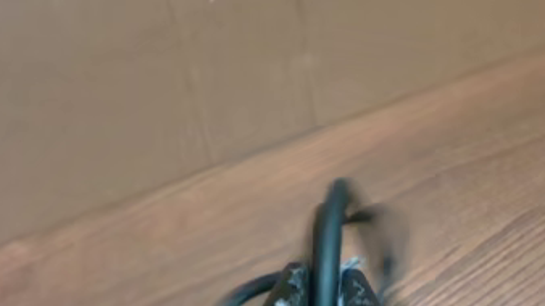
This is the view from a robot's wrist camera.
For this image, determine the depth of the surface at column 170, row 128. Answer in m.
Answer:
0.636
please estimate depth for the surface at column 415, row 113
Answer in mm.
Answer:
703
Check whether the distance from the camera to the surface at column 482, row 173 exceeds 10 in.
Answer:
Yes.
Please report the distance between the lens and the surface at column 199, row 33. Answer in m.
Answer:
0.580
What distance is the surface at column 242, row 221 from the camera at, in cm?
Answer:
60.7
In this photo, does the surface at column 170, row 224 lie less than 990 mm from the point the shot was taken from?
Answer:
Yes.
